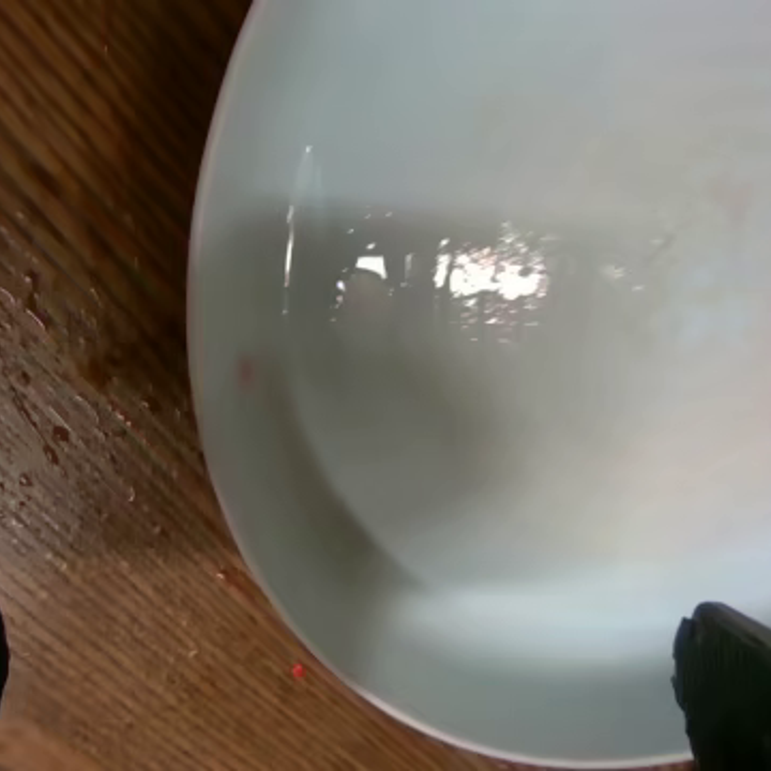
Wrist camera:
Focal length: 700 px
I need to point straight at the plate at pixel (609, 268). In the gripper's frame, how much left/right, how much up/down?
It's 2.0 in right and 1.4 in up.
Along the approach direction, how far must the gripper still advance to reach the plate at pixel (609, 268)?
The plate at pixel (609, 268) is 2.3 in ahead.
